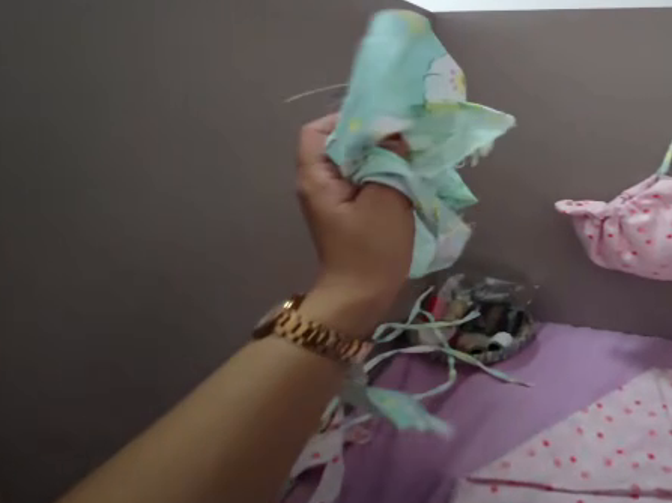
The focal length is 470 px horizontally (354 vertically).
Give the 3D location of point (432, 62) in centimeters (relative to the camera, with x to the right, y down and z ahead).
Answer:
(4.5, -13.1, 22.9)

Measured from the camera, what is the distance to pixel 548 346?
649 millimetres

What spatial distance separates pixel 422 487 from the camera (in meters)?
0.481

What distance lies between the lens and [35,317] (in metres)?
0.821

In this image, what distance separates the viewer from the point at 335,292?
0.811 feet

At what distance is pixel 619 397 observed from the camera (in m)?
0.531

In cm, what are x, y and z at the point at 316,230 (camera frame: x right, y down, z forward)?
(-0.9, -1.4, 25.8)

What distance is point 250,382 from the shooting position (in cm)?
23.8

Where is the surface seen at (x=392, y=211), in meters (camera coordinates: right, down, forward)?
(0.027, -0.026, 0.243)

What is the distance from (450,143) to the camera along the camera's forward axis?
0.234 m

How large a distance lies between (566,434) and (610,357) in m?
0.171

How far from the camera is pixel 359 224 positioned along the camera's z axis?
9.45 inches

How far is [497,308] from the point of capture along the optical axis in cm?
70.2
